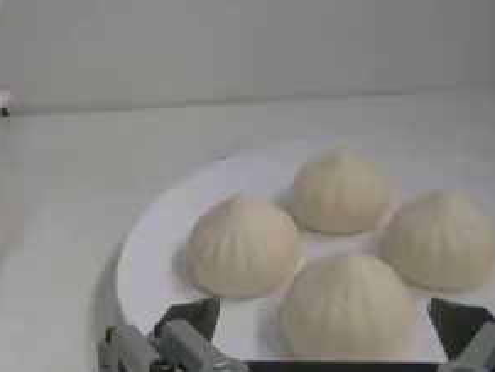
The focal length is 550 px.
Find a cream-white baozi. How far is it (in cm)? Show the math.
Location: (244, 251)
Edge pixels: (186, 246), (299, 246)
Size in the image = 299 - 186 = 113 px
Real size ≈ 7.8 cm
Distance from the camera = focal length · real size / size in the image = 550 · 7.8 / 113 = 38.0 cm
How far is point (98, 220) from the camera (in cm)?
48.9
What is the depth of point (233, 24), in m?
0.624
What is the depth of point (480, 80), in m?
0.673
